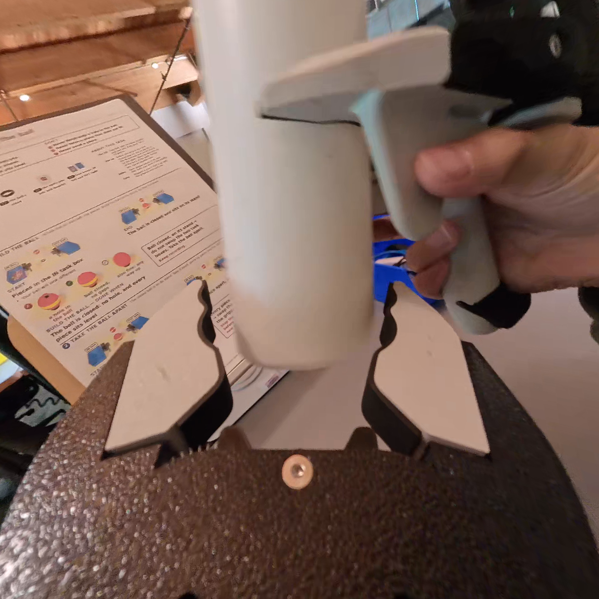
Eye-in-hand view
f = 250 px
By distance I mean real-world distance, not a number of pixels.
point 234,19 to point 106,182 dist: 370 mm.
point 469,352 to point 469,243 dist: 73 mm.
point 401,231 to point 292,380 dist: 369 mm.
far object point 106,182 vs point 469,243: Point 106,182.
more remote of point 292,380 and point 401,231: Point 292,380.
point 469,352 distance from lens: 81 mm.
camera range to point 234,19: 77 mm.
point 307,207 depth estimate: 88 mm.
